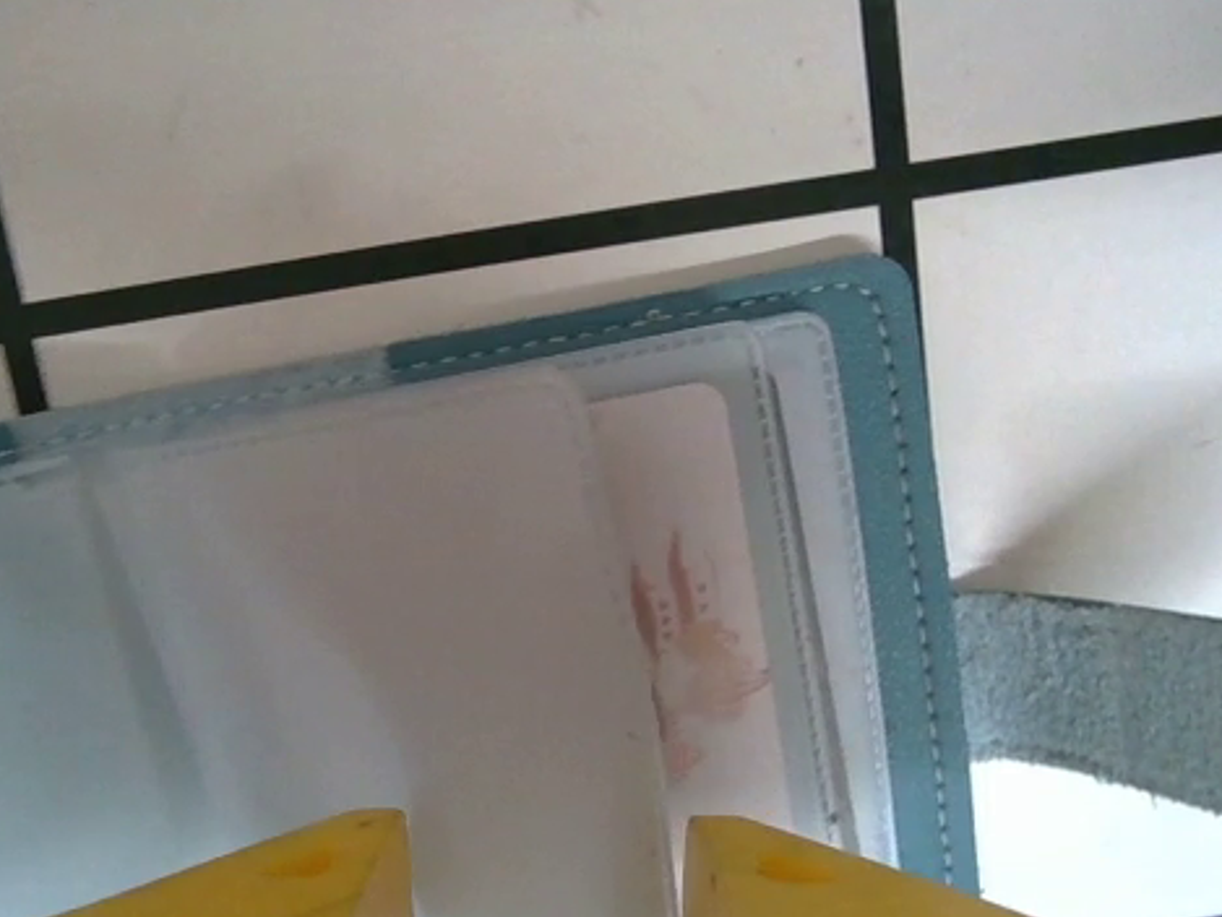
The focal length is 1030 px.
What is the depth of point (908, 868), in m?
0.12
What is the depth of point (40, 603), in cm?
10.5
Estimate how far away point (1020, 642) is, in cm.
12.1
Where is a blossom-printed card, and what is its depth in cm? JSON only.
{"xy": [668, 441], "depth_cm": 11.0}
